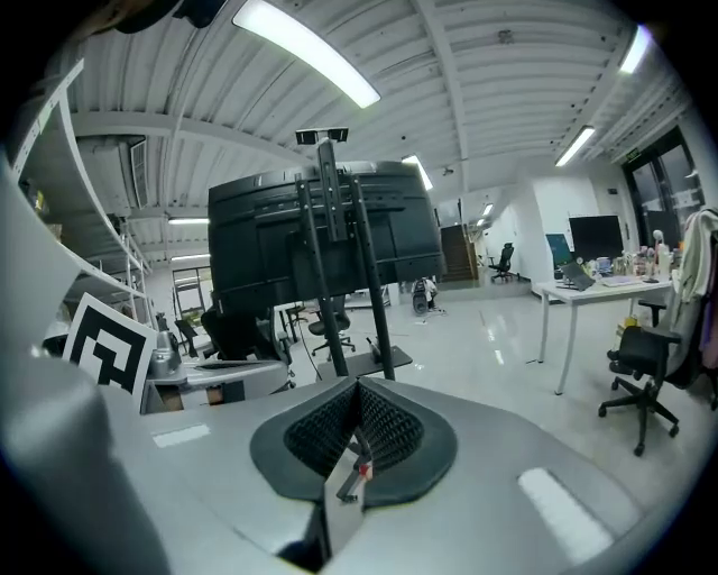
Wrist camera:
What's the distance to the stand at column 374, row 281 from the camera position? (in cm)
65.1 cm.
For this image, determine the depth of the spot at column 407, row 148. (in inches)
81.2 in.
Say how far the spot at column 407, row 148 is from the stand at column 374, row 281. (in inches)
103.1 in.
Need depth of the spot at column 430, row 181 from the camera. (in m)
2.375 m.
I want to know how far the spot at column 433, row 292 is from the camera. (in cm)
346.3 cm.
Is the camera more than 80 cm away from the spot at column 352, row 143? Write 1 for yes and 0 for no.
1
